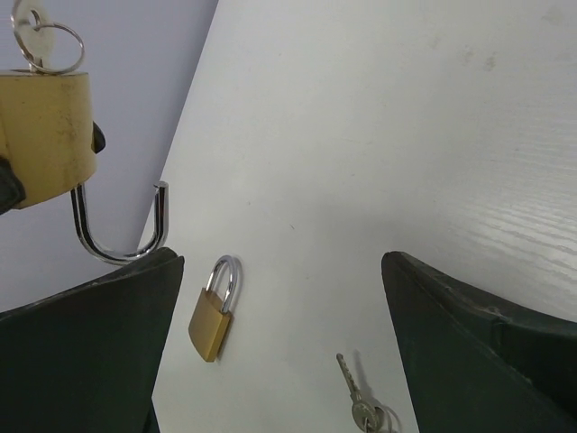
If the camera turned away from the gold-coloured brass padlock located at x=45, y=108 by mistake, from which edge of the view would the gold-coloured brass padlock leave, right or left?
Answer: Left
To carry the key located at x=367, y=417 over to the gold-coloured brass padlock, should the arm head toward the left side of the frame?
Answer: Yes
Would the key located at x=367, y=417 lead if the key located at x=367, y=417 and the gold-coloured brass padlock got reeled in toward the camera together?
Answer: No
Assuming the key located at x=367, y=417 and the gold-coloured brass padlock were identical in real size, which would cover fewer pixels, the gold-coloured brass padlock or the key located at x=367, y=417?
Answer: The key
